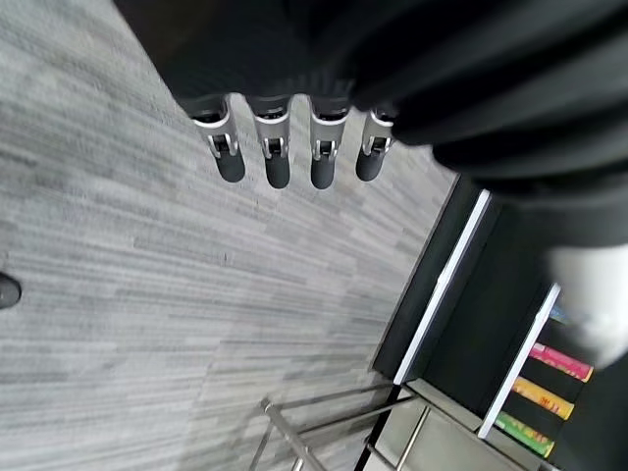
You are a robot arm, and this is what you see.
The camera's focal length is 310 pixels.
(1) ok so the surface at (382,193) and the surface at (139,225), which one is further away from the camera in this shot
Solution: the surface at (382,193)
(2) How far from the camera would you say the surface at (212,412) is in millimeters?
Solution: 946 mm
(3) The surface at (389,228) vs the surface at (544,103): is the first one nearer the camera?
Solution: no
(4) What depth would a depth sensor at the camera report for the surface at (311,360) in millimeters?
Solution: 1196 mm
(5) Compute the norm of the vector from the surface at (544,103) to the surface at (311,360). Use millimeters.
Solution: 1230 mm
